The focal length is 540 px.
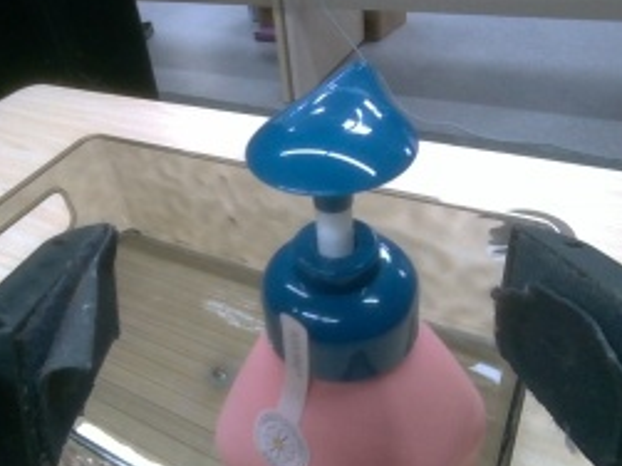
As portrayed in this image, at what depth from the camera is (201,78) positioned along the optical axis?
2.138 metres

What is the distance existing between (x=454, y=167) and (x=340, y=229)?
11.71 inches

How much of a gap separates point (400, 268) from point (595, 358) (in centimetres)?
5.4

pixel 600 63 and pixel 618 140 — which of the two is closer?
pixel 618 140

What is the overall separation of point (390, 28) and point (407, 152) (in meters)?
2.362

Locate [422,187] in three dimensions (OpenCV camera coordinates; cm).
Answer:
(7.7, -3.2, 38.4)

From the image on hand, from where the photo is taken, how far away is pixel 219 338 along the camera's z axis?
290 millimetres

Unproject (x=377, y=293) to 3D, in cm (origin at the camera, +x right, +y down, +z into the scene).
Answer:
(1.5, 1.4, 12.3)

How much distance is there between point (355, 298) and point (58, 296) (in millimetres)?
67

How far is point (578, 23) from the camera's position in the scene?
88.24 inches

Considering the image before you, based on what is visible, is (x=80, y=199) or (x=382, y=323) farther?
(x=80, y=199)

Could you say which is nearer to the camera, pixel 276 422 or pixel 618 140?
pixel 276 422

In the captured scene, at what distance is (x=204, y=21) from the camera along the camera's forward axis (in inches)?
103.47

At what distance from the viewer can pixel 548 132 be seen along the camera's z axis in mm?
1683

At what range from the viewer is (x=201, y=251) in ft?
1.124

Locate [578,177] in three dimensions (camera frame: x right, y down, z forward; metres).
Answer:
(0.176, -0.037, 0.375)

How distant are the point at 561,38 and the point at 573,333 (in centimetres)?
238.6

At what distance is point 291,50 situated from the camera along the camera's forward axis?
1.676 meters

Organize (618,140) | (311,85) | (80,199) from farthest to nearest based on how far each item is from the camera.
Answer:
1. (311,85)
2. (618,140)
3. (80,199)

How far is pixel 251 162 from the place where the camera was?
10.6 cm

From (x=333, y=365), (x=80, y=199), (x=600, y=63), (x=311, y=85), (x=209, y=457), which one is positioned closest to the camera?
(x=333, y=365)

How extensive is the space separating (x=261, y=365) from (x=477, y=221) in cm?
13.3

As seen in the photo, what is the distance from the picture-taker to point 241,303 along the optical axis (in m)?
0.308
